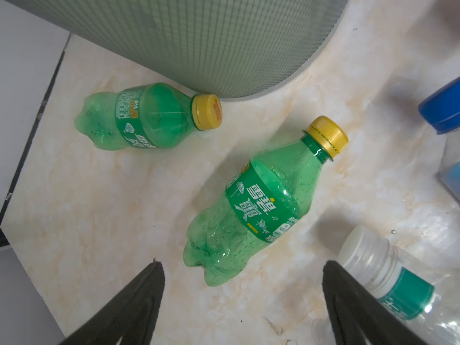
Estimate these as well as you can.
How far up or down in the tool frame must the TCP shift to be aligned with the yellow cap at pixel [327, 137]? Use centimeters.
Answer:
4.2 cm up
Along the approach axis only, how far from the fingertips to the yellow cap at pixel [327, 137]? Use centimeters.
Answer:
~6.9 cm
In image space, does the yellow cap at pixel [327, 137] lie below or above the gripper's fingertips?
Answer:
above
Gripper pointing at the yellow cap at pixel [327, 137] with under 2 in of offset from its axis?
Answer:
nope
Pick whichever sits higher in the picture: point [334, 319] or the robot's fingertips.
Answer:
the robot's fingertips
